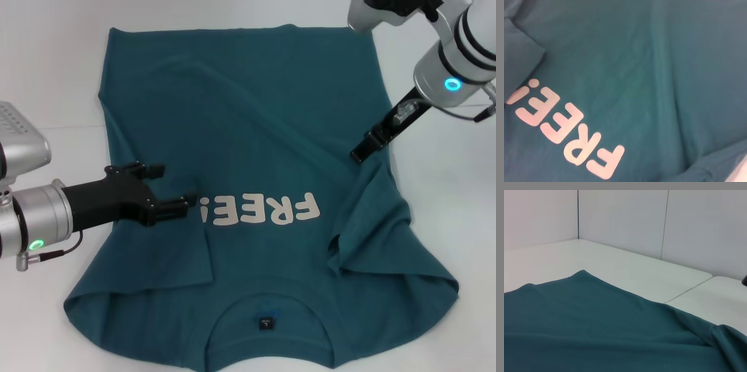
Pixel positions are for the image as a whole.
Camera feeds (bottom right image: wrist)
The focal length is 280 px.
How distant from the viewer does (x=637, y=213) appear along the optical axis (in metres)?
0.975

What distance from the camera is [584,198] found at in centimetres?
110.4

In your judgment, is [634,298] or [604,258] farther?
[604,258]

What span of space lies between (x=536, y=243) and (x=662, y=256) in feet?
1.470

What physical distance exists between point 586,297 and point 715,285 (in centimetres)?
34.6

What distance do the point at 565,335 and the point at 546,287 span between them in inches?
8.72

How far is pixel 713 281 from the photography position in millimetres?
782

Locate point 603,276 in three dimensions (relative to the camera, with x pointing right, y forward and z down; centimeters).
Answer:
(-6.0, 77.1, -1.2)

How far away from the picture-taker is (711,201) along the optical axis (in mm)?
814

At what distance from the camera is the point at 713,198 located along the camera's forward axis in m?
0.807

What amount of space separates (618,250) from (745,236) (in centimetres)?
43.3

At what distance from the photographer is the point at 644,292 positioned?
68.2 centimetres

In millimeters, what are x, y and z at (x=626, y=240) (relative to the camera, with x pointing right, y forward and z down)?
(4, 1032, -146)

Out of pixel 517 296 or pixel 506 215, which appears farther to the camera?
pixel 506 215

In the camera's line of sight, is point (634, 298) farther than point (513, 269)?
No

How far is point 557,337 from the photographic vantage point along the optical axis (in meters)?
0.458

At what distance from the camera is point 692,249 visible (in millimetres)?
881
